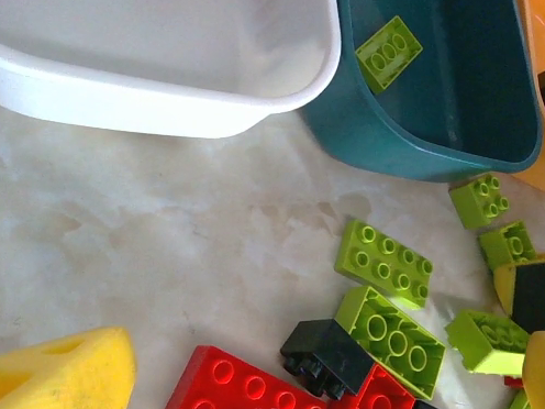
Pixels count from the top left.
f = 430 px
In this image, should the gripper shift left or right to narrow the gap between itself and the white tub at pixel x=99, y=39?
Left
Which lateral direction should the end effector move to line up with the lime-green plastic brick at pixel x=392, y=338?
Right
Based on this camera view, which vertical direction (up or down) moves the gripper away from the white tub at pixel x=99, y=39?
Down
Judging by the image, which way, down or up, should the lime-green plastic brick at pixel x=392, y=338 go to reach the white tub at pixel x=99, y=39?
Up
